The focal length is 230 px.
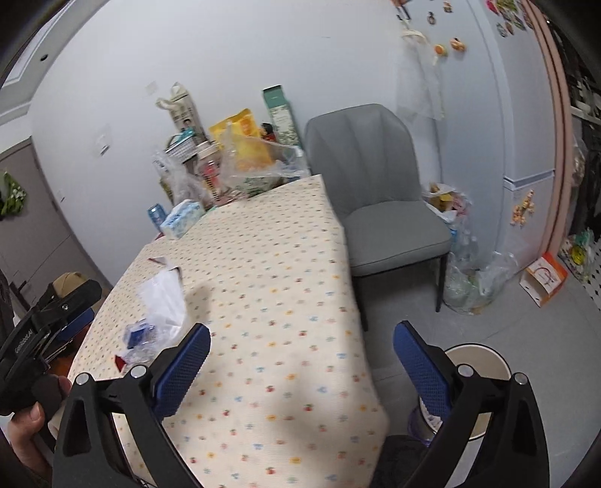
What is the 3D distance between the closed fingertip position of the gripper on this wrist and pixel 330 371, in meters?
0.108

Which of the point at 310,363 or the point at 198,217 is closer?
the point at 310,363

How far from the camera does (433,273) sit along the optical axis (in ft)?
3.608

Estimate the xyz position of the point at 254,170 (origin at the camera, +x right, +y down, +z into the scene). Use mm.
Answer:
(-118, -226, 559)

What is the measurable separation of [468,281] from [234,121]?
1.165 m

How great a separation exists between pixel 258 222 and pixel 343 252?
0.244 metres

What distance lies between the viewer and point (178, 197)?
0.772 meters

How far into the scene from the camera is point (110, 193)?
3.535 feet

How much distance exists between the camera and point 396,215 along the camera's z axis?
2.914ft

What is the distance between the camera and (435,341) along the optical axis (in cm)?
83.8

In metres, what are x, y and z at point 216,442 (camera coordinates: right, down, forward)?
(-0.085, 0.187, 0.166)

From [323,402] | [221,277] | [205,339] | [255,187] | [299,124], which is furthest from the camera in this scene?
[299,124]

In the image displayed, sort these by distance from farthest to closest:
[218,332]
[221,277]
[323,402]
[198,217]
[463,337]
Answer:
[463,337], [198,217], [221,277], [218,332], [323,402]

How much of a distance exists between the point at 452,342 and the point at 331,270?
0.855 metres

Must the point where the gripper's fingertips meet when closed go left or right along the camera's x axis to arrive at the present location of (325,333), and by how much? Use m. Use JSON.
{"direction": "right", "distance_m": 0.026}

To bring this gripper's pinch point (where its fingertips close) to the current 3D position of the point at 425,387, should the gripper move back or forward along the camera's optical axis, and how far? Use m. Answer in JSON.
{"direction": "back", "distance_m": 0.058}

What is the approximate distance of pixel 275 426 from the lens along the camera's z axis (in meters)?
0.172

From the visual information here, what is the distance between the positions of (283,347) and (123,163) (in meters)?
1.425

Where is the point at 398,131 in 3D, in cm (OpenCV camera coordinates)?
(41.5, -53.4, 81.0)

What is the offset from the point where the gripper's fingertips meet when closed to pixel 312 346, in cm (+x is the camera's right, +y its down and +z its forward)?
(1.2, 5.8, 10.3)

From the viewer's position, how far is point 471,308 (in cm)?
83.0

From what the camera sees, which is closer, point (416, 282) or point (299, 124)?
point (299, 124)

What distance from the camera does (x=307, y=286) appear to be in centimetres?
30.8

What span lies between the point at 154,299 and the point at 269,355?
210mm

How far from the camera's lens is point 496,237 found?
2.511 feet

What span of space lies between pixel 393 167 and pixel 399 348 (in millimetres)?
991

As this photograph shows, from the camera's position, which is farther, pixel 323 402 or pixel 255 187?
pixel 255 187
